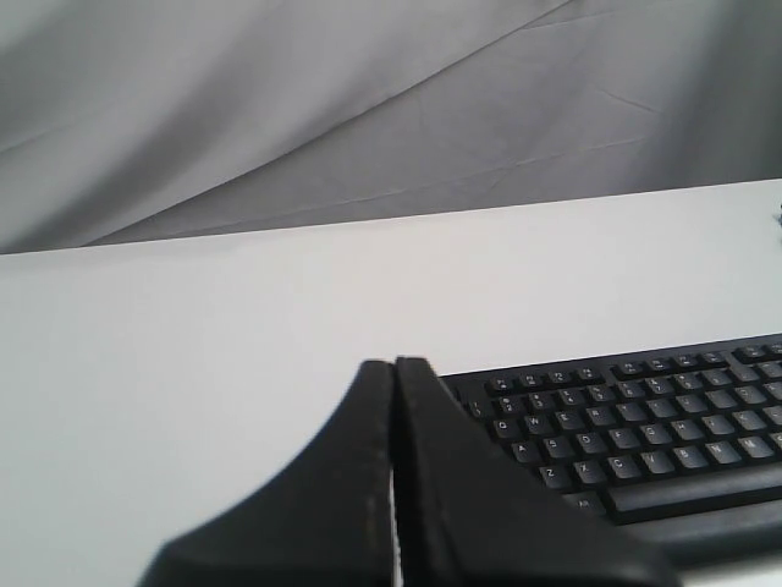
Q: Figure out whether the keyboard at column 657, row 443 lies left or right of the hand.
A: right
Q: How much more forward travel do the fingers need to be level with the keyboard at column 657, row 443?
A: 17.8 centimetres
